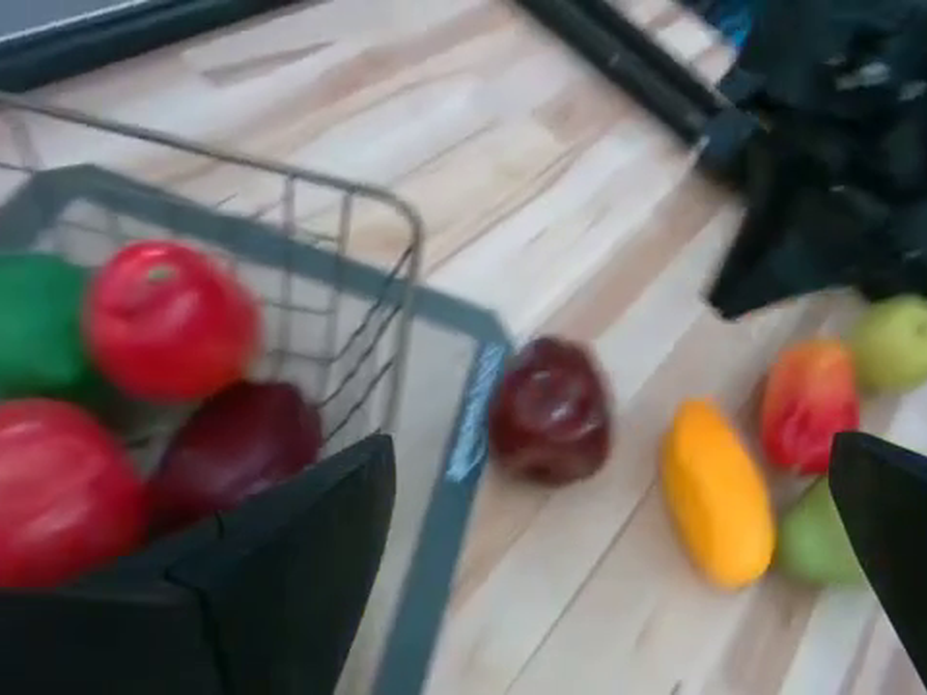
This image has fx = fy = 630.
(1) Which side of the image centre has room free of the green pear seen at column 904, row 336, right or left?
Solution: left
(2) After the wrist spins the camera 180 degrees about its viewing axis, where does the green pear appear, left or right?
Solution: left
